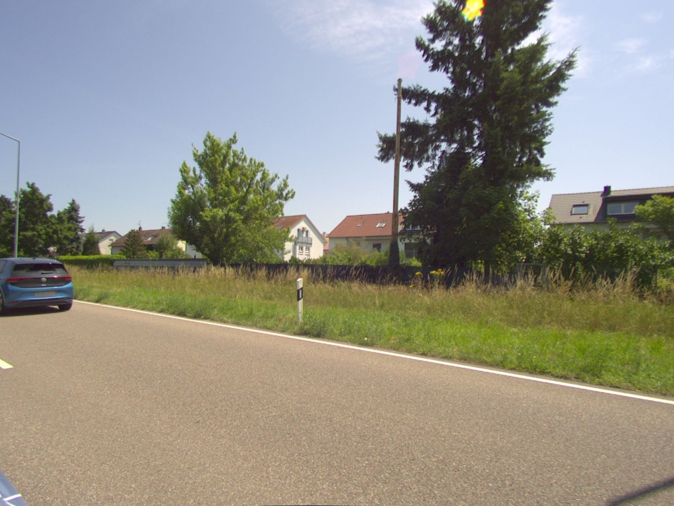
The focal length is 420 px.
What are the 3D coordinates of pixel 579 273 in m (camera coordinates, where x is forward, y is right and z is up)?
(15.91, 8.82, -0.74)

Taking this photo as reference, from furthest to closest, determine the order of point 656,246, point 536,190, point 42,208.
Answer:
point 42,208
point 536,190
point 656,246

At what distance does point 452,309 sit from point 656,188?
44.9m

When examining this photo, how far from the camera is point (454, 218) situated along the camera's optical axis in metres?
19.9

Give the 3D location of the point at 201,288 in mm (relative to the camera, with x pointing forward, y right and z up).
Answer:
(17241, -5657, -1453)

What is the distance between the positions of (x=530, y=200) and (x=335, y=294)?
10568mm

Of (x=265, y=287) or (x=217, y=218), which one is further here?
(x=217, y=218)

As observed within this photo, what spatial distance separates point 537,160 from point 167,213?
79.5 ft

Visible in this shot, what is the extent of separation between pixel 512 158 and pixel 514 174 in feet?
3.14

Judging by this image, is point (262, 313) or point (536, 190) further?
point (536, 190)

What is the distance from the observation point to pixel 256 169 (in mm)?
29640

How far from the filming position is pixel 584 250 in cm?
1597

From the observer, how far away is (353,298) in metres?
12.7

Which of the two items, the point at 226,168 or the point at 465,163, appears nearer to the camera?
the point at 465,163

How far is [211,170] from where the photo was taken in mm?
29668

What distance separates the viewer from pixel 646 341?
23.6ft

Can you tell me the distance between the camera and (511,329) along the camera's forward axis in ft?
29.0

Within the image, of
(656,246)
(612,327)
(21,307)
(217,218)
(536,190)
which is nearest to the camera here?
(612,327)

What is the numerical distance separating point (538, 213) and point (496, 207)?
6.65 ft

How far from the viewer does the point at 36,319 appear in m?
10.1

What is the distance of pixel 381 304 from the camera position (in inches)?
479

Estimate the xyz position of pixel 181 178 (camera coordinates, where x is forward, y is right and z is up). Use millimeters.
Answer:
(31198, -11807, 5478)

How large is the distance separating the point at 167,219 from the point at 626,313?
1097 inches
